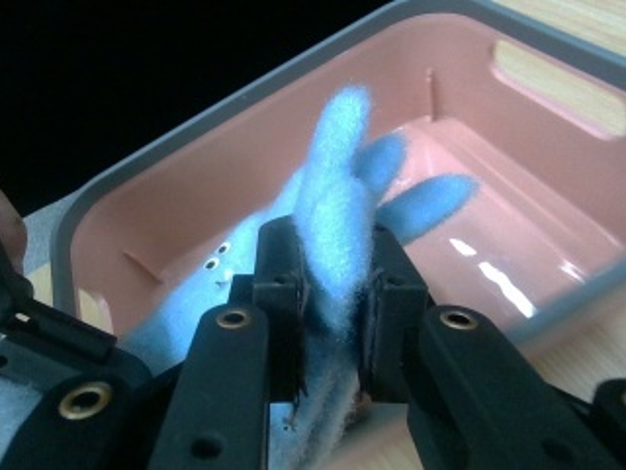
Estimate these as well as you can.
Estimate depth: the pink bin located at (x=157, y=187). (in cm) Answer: about 26.0 centimeters
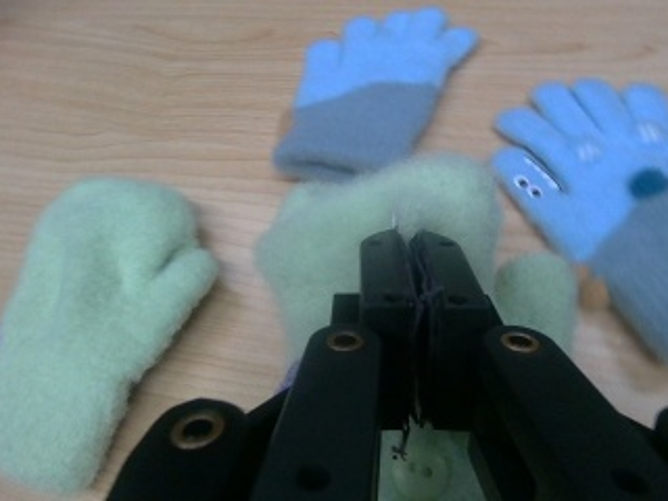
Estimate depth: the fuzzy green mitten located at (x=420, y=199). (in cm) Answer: about 10.2 centimeters
